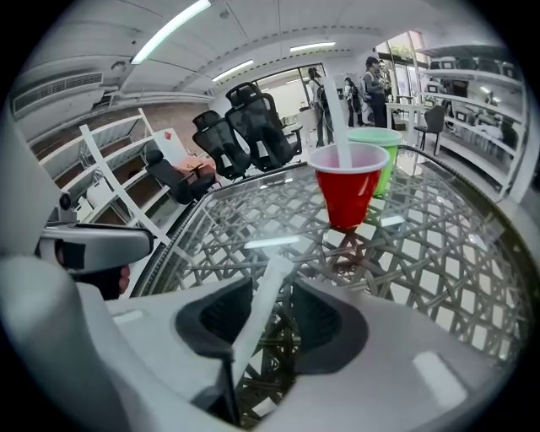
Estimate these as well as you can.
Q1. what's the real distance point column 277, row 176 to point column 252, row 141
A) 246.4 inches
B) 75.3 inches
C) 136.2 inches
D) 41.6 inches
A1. D

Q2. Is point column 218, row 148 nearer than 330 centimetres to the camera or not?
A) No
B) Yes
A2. B

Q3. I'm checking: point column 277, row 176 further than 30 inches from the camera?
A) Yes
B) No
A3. B

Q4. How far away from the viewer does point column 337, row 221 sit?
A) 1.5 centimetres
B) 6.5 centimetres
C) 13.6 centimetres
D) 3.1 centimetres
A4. C

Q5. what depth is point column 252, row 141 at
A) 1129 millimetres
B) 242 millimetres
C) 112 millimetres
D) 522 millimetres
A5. A

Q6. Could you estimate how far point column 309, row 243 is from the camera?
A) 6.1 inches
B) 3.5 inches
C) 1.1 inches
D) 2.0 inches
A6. A

